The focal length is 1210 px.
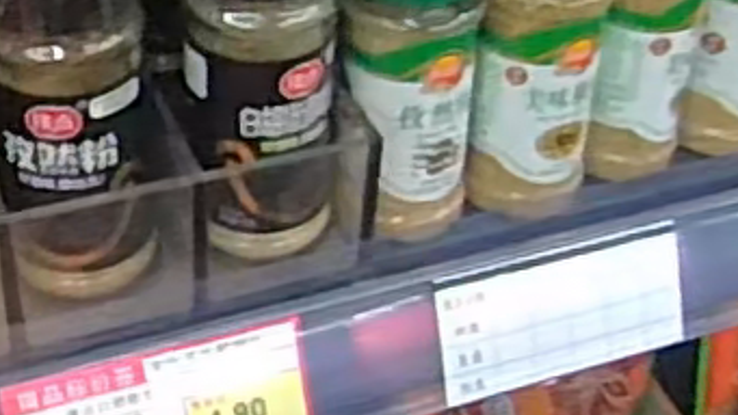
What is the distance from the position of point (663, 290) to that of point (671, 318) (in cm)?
1.0

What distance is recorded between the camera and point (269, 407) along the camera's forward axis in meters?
0.33

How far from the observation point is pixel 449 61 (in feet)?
1.04

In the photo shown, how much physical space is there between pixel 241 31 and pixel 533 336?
0.13 meters

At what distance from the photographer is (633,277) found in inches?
14.61

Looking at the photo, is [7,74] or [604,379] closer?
[7,74]

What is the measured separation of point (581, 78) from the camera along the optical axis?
33.4 cm

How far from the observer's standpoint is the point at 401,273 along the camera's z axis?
342mm

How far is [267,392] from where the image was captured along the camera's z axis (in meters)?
0.33

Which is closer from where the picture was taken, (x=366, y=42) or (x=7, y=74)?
(x=7, y=74)

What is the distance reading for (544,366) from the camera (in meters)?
0.37

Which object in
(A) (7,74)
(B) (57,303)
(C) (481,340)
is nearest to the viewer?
(A) (7,74)

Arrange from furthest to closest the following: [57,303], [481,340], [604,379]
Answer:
[604,379], [481,340], [57,303]

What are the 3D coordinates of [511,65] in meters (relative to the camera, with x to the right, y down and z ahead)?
(0.038, -0.039, 0.329)

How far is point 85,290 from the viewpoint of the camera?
314mm

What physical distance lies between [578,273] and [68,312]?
0.15m

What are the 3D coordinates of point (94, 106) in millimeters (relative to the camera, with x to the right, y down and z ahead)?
(-64, -23, 279)

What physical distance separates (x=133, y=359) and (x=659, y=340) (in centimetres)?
16.5

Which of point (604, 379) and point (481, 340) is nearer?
point (481, 340)

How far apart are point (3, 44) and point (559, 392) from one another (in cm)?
32.1

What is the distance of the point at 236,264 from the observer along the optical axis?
32.8 centimetres

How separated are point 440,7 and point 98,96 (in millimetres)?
91

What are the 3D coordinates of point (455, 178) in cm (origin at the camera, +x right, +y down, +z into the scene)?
(2.4, -0.9, 34.7)
